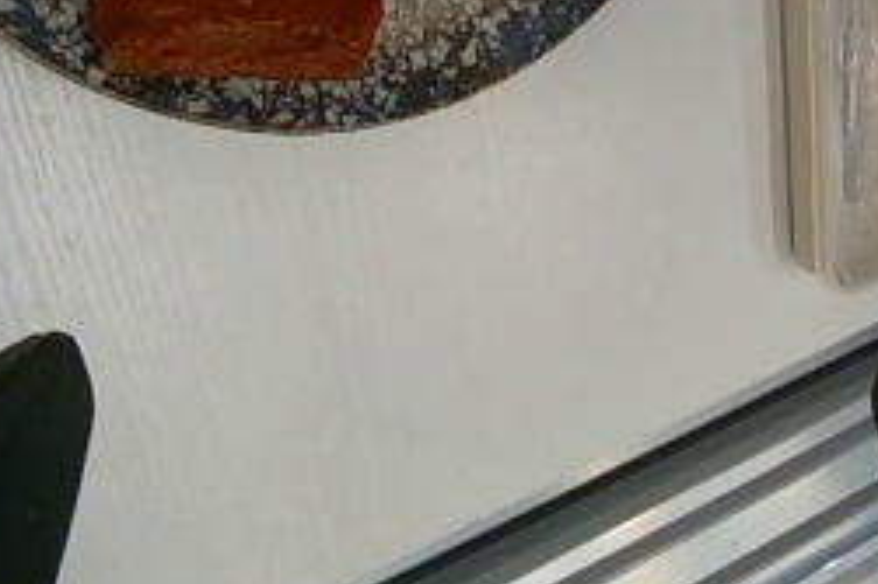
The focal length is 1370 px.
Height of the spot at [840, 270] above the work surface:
1.6 centimeters
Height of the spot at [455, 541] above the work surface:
0.0 centimeters
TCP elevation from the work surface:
21.6 centimeters
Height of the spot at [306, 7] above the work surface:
2.6 centimeters
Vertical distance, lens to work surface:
33.4 centimeters
